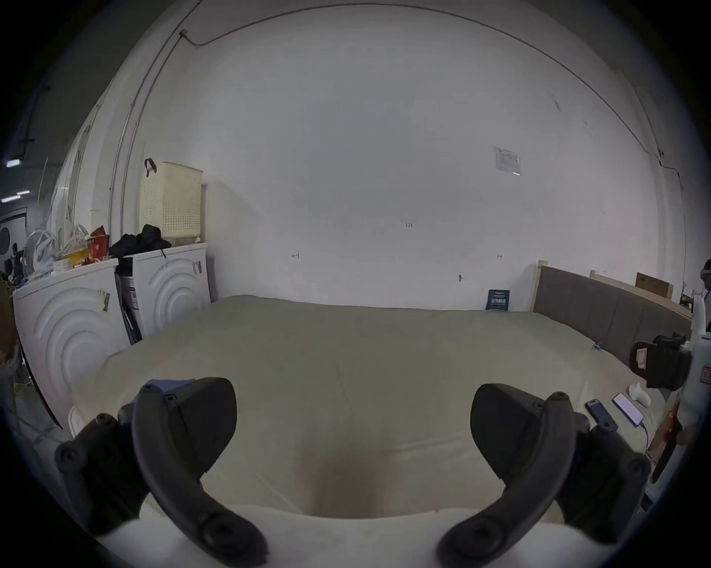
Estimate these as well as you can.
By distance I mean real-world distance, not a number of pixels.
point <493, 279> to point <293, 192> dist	135.1 centimetres
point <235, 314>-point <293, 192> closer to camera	Point <235, 314>
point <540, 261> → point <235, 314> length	186.5 centimetres
